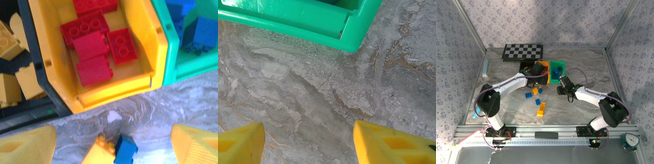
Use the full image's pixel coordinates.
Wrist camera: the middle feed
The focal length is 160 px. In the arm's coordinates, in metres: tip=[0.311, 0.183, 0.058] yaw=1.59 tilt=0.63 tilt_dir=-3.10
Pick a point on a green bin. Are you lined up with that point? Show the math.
Green bin: at (299, 17)
Spot straight below the gripper: (309, 120)
Gap right in the image ≈ -0.006 m
Gap up in the image ≈ 0.072 m
Image right, in the arm's axes = (cos(yaw), sin(yaw)) = (cos(1.59), sin(1.59)) = (-0.019, 1.000)
Image up, in the arm's axes = (-sin(yaw), cos(yaw)) = (-1.000, -0.019)
Move = gap right × image right + gap up × image up = -0.006 × (-0.019, 1.000) + 0.072 × (-1.000, -0.019) = (-0.072, -0.007) m
Target = tip + move = (0.311, 0.183) + (-0.072, -0.007) = (0.239, 0.176) m
Distance to move = √((-0.072)² + (-0.007)²) = 0.072 m
Lined up (within 0.02 m)? 0.072 ≥ 0.02, so no
